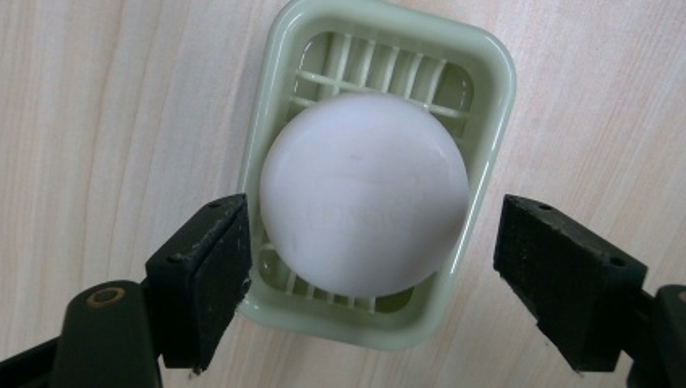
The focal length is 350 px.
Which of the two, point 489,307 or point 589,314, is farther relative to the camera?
point 489,307

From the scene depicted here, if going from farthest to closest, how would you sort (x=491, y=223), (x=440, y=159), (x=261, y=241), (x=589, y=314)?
(x=491, y=223)
(x=261, y=241)
(x=440, y=159)
(x=589, y=314)

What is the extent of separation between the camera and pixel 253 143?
0.122 meters

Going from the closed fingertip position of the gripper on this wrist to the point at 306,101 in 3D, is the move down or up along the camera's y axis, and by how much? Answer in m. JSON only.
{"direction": "up", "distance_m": 0.043}

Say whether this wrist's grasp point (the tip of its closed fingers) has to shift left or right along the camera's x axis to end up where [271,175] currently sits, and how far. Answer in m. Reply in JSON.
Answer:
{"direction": "left", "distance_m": 0.032}

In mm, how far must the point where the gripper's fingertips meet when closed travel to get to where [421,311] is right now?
50

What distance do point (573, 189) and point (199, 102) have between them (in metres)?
0.169

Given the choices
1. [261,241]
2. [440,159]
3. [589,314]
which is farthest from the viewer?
[261,241]

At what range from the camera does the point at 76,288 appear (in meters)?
0.167

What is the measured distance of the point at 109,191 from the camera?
0.157 meters

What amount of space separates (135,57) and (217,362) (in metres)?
0.147

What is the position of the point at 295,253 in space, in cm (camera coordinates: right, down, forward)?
(-1.4, 1.8, 10.8)

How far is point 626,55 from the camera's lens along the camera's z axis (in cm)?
14.5

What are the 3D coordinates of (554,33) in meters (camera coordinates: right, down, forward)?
(0.088, -0.066, 0.143)

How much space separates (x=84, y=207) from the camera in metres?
0.159

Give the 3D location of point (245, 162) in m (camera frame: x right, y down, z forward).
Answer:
(-0.034, -0.011, 0.124)

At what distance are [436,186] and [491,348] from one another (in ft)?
0.381

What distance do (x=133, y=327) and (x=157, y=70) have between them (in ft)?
0.406

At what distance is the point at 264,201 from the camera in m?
0.102

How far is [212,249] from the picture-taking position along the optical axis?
0.237ft

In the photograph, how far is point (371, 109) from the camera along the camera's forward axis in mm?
101

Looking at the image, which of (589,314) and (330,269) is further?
(330,269)

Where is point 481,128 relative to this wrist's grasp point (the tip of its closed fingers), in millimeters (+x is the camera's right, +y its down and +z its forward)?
(37, -29, 8)

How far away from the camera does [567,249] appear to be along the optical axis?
0.073 m

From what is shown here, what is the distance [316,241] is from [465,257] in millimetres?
88

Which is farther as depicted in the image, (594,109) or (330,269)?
(594,109)

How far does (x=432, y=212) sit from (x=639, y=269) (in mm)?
50
